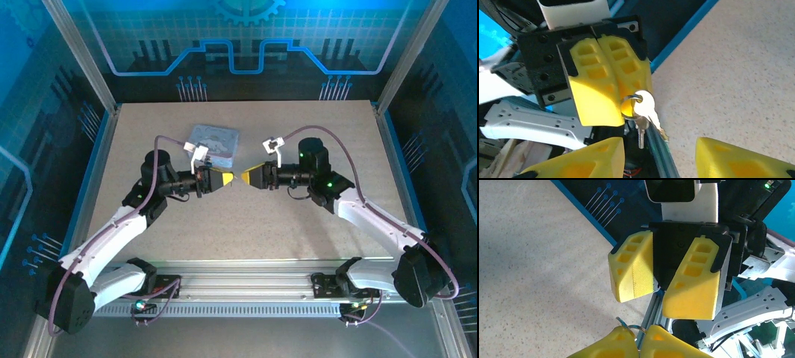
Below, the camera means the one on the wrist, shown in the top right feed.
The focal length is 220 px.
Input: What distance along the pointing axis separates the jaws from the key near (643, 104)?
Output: I'd say 35 millimeters.
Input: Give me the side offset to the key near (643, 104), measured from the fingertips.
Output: About 9 millimeters left, I think.
